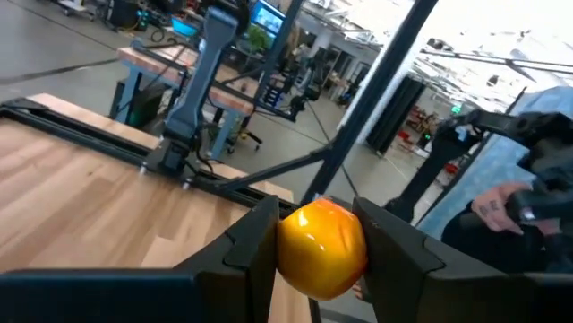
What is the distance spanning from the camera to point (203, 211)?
0.67 m

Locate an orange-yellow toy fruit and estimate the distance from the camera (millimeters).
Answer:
(321, 247), 88 millimeters

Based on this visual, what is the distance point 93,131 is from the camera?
71.6cm

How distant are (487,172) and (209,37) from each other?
2225mm

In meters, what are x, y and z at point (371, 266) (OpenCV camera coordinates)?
(0.025, 0.031, 0.087)

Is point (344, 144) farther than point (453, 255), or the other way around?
point (344, 144)

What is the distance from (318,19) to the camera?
5055 mm

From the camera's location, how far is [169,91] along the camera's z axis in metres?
2.66

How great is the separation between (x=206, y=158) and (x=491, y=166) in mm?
2118

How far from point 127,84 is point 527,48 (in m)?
4.68

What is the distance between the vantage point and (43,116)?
2.221ft

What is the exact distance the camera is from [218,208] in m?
0.71

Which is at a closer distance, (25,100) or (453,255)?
(453,255)

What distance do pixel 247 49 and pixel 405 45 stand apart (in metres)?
1.99

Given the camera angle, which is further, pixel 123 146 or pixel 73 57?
pixel 73 57

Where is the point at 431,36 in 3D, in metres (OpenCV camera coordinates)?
(2.207, -1.967, 4.438)

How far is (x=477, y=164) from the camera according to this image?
221.3 centimetres

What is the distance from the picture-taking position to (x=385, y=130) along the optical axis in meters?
5.44
